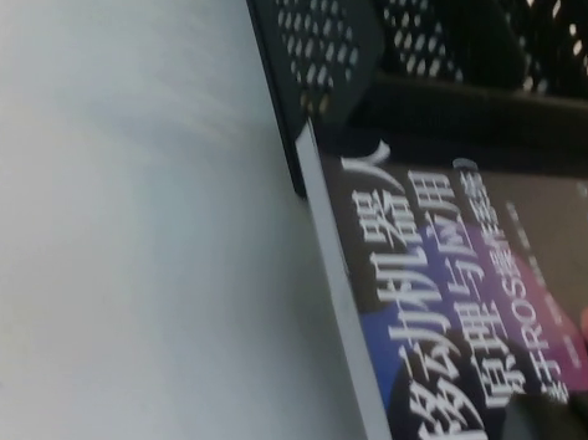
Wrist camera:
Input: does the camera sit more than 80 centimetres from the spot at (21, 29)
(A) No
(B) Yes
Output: A
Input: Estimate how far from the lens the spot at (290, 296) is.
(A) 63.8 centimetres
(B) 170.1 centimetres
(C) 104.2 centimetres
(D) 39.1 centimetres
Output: D
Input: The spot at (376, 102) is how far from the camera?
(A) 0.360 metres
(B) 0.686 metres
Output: A
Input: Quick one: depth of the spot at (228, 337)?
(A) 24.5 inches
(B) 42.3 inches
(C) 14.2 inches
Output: C
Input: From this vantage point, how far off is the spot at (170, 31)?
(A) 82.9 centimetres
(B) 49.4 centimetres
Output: B
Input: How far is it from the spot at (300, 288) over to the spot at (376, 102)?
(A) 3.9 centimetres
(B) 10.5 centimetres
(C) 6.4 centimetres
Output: B
